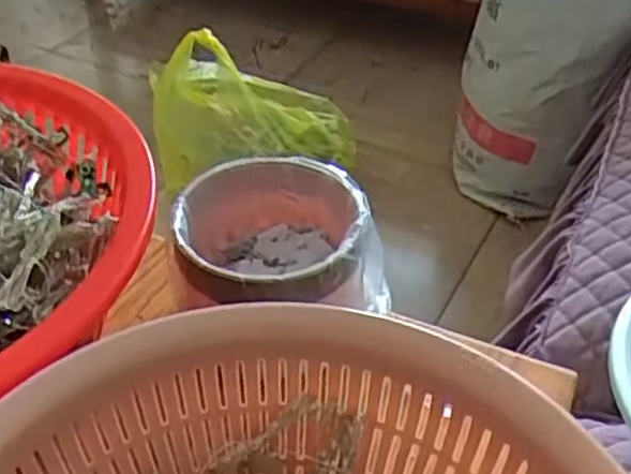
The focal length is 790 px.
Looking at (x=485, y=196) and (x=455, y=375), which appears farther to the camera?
(x=485, y=196)

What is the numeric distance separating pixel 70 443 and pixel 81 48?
1684 millimetres

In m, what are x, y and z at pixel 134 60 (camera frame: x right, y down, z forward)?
(-0.448, -0.437, 1.928)

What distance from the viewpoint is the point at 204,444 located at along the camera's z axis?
0.382 m

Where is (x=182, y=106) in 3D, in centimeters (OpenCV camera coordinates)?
(-22.0, -21.6, 129.2)

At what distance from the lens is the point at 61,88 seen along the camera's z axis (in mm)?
506

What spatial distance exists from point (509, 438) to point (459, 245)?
3.769 ft

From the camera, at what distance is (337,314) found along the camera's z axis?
1.189 ft

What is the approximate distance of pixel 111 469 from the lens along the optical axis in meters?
0.363

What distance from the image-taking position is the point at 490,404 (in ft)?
1.100

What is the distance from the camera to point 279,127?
126.3 cm

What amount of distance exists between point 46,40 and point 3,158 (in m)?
1.657

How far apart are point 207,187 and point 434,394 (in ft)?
0.733

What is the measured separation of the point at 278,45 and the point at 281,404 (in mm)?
1568

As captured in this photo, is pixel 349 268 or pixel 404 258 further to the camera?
pixel 404 258

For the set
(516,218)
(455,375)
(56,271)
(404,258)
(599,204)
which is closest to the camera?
(455,375)

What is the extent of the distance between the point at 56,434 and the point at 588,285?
51.5cm

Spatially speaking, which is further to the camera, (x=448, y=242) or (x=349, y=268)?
(x=448, y=242)

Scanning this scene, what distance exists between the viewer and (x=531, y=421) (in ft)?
1.064

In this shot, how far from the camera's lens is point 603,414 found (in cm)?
65.7

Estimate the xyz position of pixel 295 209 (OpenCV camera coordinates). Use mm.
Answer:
(-14, -18, 524)

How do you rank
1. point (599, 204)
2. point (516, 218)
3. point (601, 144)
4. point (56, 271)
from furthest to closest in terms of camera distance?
point (516, 218)
point (601, 144)
point (599, 204)
point (56, 271)

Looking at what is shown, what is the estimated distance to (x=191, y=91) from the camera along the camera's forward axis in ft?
4.225
